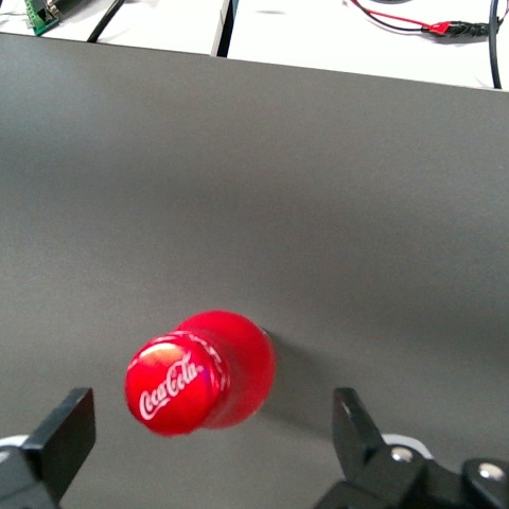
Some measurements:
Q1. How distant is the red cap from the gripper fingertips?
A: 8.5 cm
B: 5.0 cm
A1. B

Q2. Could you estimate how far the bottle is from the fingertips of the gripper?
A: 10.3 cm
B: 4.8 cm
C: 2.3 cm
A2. B

